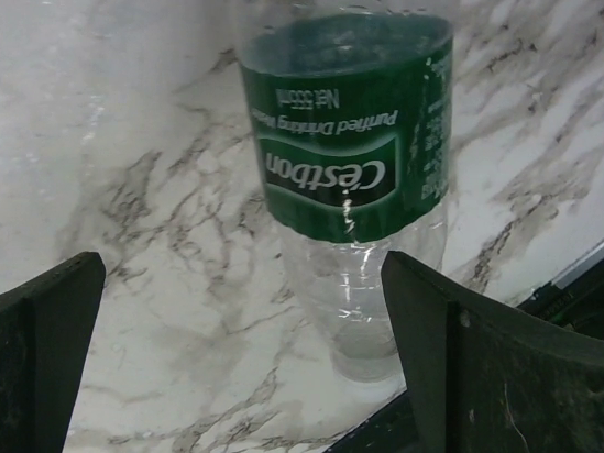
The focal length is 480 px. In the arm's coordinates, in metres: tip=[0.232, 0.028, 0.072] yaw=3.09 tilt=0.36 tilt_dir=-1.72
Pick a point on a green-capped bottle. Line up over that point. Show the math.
Green-capped bottle: at (344, 1)
Going straight down, the gripper lands at: (239, 173)
Error right in the image ~ 0.040 m
Error up in the image ~ 0.068 m
Image right, in the arm's axes = (cos(yaw), sin(yaw)) = (cos(3.09), sin(3.09)) = (-0.999, 0.052)
Image up, in the arm's axes = (-sin(yaw), cos(yaw)) = (-0.052, -0.999)
Move = error right * image right + error up * image up = 0.040 * (-0.999, 0.052) + 0.068 * (-0.052, -0.999) = (-0.043, -0.066) m
New position = tip + move = (0.232, 0.028) + (-0.043, -0.066) = (0.189, -0.038) m
Distance to move = sqrt((-0.043)**2 + (-0.066)**2) = 0.079 m
Already lined up (within 0.02 m)? 0.079 >= 0.02, so no
